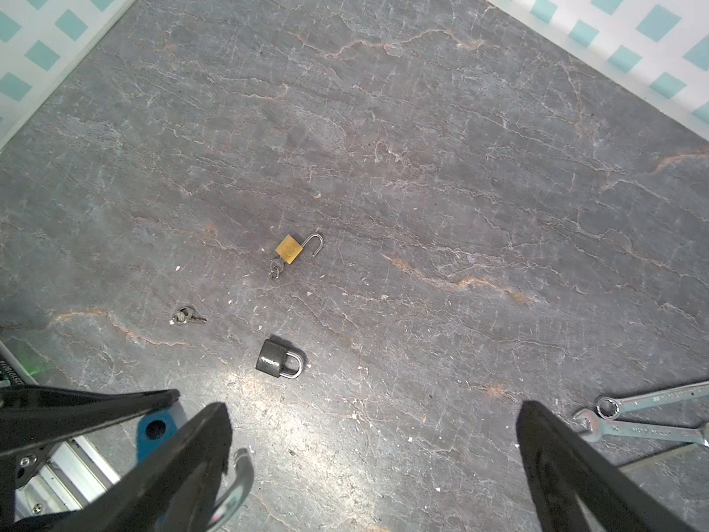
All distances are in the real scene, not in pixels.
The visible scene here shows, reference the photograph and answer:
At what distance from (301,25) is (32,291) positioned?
0.473 meters

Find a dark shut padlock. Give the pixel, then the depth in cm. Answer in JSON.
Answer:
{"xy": [276, 360], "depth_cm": 34.0}

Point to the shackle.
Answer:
(240,479)

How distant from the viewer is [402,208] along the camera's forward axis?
356 mm

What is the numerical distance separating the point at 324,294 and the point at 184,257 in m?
0.181

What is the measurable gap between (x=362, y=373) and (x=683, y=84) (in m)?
0.508

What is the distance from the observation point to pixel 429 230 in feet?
1.142

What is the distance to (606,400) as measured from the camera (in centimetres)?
29.9

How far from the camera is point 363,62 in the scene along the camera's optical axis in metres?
0.385

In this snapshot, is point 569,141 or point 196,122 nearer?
point 569,141

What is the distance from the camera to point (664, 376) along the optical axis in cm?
29.9

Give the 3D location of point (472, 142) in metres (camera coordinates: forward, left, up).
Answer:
(0.354, -0.146, 0.143)

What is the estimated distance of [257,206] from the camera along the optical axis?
0.379m

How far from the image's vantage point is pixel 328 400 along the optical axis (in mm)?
341

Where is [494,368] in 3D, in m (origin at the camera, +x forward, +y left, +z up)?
(0.322, -0.155, -0.105)

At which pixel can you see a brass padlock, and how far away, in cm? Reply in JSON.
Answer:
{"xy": [289, 249], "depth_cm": 35.7}

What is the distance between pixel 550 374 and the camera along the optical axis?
1.029ft

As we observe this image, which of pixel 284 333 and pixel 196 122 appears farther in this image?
pixel 196 122

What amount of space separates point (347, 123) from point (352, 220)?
0.119 metres

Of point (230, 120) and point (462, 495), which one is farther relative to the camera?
point (230, 120)
